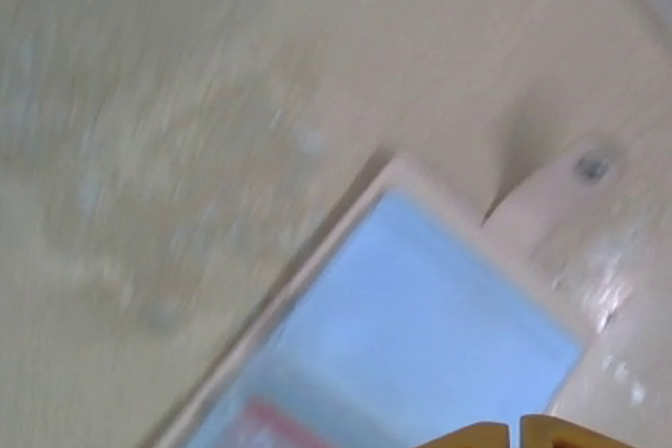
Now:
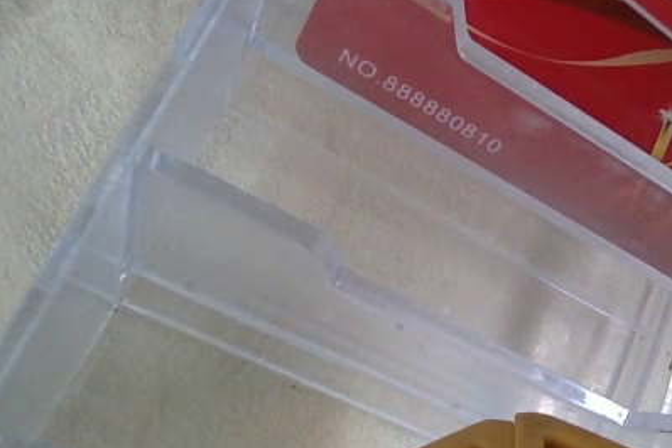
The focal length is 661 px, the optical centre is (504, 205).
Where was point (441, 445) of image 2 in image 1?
on the gripper
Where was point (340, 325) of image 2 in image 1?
out of view
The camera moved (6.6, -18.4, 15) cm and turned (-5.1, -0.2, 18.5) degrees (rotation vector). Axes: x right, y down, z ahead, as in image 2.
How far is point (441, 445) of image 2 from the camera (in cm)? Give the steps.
Same point in image 1: it moves with the camera, so can't triangulate
Estimated depth ≈ 8.3 cm
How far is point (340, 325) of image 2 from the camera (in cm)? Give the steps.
Same point in image 1: out of view, so can't triangulate
Estimated depth ≈ 12.5 cm
